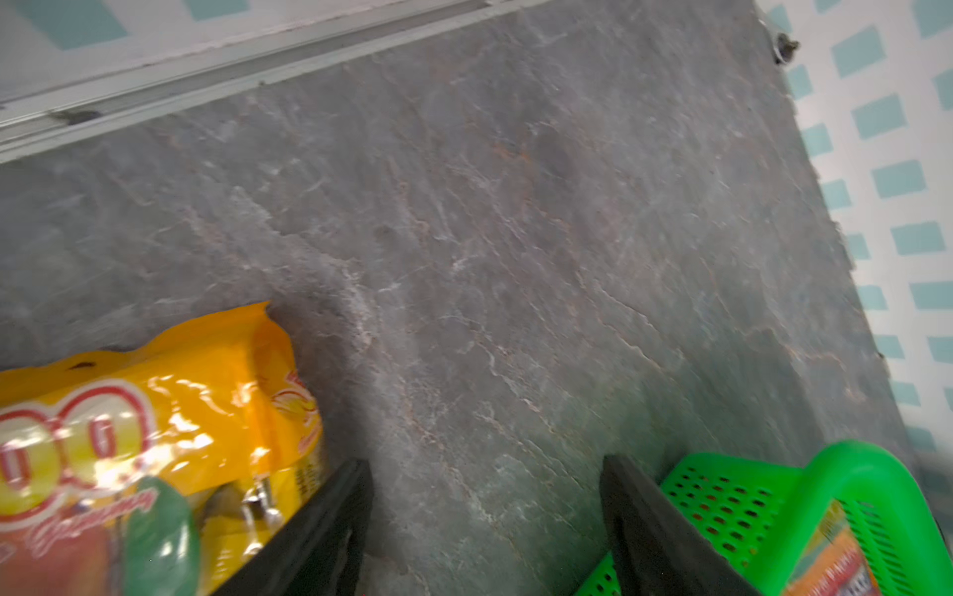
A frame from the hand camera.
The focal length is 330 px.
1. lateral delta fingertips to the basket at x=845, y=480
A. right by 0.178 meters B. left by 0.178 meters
A
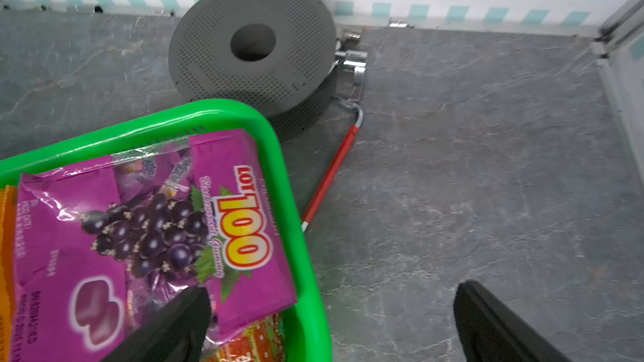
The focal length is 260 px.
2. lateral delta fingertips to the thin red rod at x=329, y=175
Left by 0.004 meters
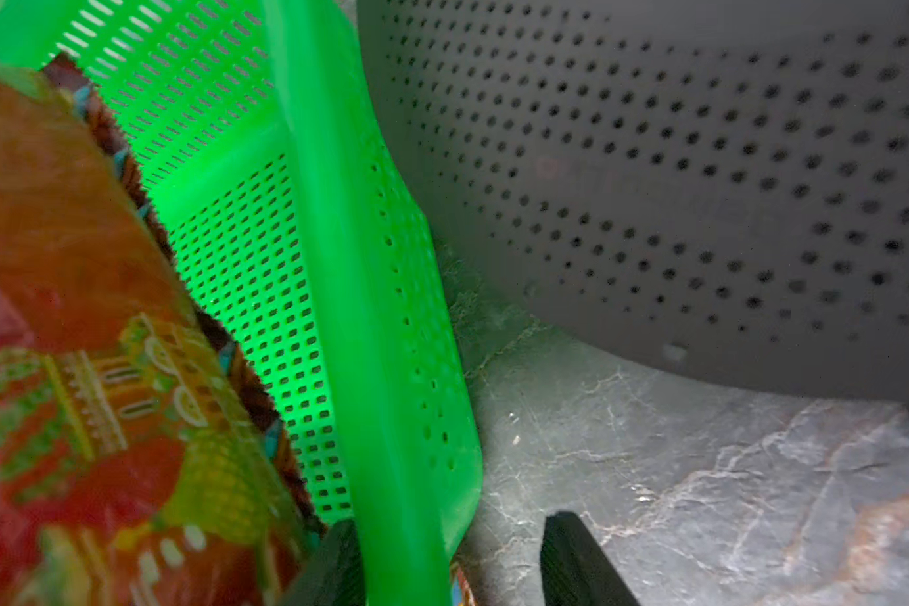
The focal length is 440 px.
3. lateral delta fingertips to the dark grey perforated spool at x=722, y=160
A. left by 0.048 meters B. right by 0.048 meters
B
